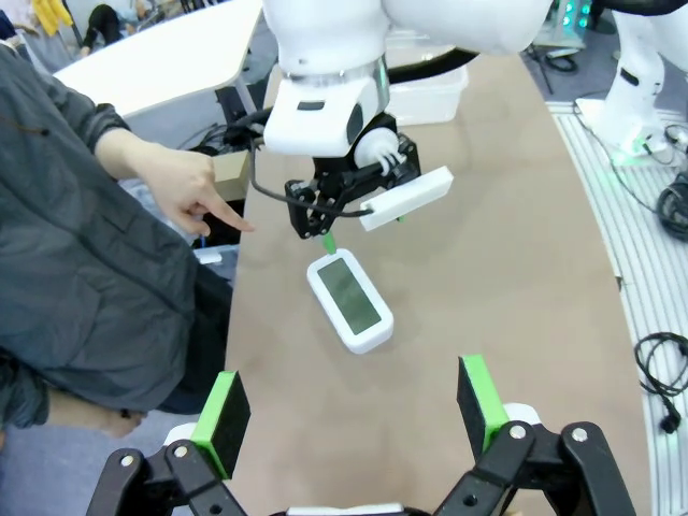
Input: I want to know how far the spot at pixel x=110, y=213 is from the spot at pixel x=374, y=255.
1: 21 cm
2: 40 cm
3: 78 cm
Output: 2
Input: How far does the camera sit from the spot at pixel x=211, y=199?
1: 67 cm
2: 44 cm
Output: 2
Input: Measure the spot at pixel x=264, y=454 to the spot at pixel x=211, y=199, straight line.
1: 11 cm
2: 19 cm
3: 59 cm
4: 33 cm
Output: 4
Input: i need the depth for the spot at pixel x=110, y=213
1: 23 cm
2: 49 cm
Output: 2
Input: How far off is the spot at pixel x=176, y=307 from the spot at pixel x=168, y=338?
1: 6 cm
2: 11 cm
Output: 1
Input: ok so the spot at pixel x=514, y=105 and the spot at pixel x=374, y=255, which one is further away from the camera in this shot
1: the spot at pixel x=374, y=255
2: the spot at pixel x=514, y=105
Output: 2
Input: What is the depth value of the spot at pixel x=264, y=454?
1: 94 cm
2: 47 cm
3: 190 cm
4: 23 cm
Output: 2
